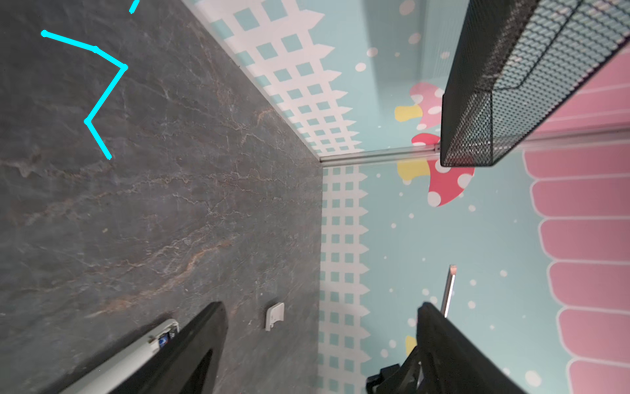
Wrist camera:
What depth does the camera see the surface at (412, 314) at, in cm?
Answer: The depth of the surface at (412, 314) is 65.8 centimetres.
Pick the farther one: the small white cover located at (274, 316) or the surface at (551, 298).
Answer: Of the small white cover located at (274, 316) and the surface at (551, 298), the one sitting further away is the surface at (551, 298).
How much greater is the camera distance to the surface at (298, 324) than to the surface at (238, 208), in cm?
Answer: Subtracting the depth of the surface at (238, 208) from that of the surface at (298, 324) gives 19.8 centimetres.
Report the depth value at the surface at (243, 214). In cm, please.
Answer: The surface at (243, 214) appears at a camera distance of 37.6 centimetres.
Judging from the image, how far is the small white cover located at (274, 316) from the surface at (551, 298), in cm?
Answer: The surface at (551, 298) lies at a distance from the small white cover located at (274, 316) of about 70.2 centimetres.
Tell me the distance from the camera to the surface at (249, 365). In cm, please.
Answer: The estimated depth of the surface at (249, 365) from the camera is 37.0 centimetres.
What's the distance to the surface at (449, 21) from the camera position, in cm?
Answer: The surface at (449, 21) is at a depth of 34.7 centimetres.
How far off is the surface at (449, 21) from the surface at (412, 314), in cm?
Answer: The distance of the surface at (412, 314) from the surface at (449, 21) is about 67.6 centimetres.
